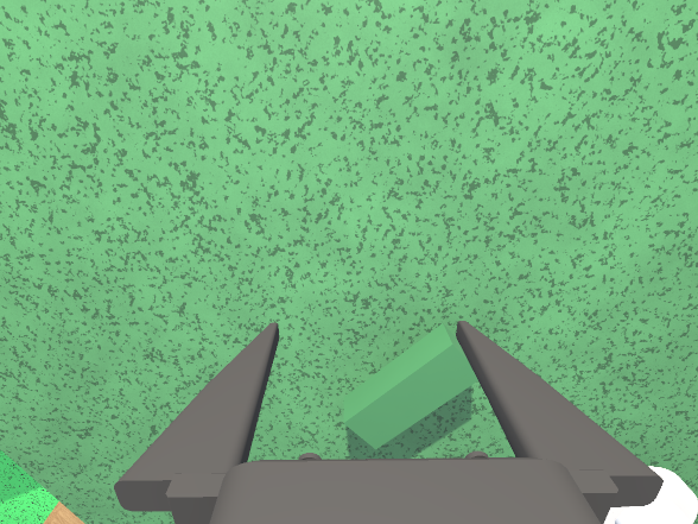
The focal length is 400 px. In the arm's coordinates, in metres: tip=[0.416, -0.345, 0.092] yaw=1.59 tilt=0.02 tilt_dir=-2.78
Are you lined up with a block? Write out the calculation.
Block: pixel (408, 387)
Going straight down, the gripper lands at: (357, 240)
Offset right in the image ≈ 0.036 m
Offset up in the image ≈ -0.101 m
Image right, in the arm's axes = (cos(yaw), sin(yaw)) = (cos(1.59), sin(1.59)) = (-0.019, 1.000)
Image up, in the arm's axes = (-sin(yaw), cos(yaw)) = (-1.000, -0.019)
Move = offset right * image right + offset up * image up = 0.036 * (-0.019, 1.000) + (-0.101) * (-1.000, -0.019) = (0.100, 0.038) m
New position = tip + move = (0.416, -0.345) + (0.100, 0.038) = (0.516, -0.307) m
Distance to move = sqrt(0.100^2 + 0.038^2) = 0.107 m
Lined up (within 0.02 m)? 0.107 >= 0.02, so no
